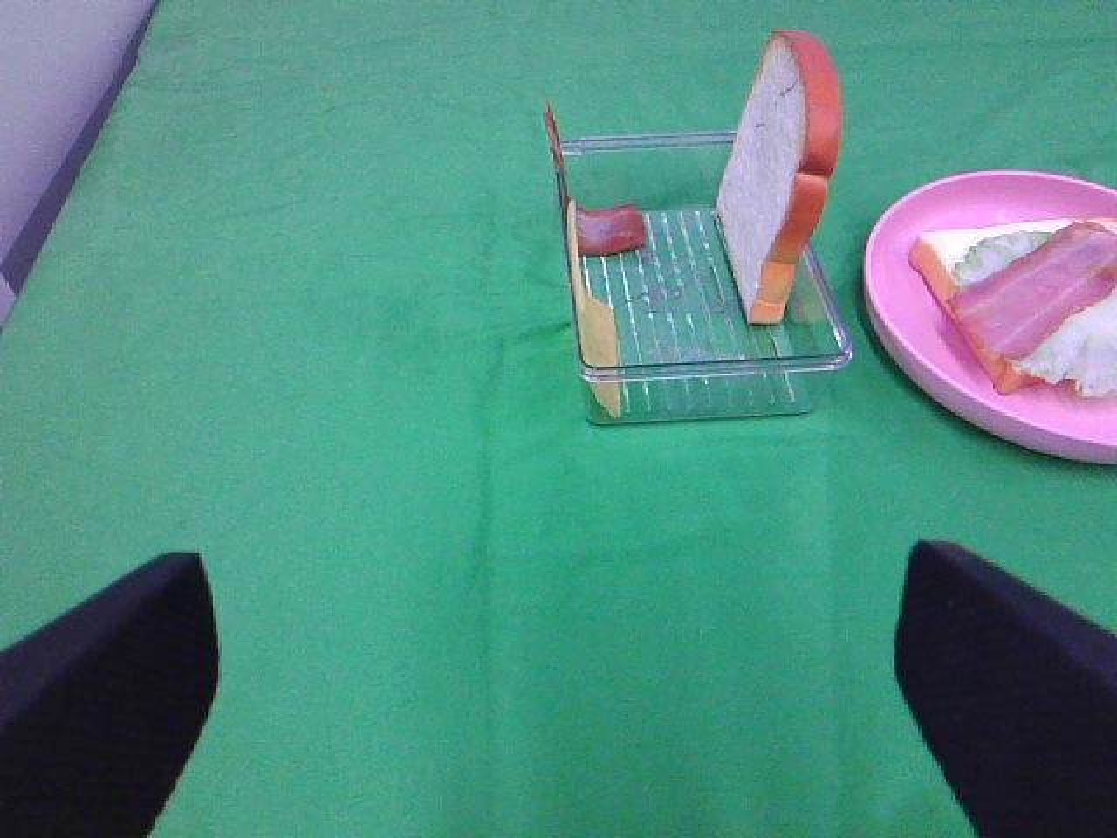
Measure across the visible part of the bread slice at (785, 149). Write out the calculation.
Physical size ≈ 13.9 cm
Edge pixels: (741, 295), (819, 39)
Apparent size = √((819 − 741)² + (295 − 39)²) = 268 px
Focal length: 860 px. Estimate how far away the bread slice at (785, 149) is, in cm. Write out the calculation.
Distance = focal length × physical size / apparent size = 860 × 13.9 / 268 = 44.6 cm
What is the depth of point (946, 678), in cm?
10.9
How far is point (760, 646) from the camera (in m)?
0.37
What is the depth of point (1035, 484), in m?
0.42
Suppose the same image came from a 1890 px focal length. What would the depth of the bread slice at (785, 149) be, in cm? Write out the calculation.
Distance = focal length × physical size / apparent size = 1890 × 13.9 / 268 = 98.0 cm
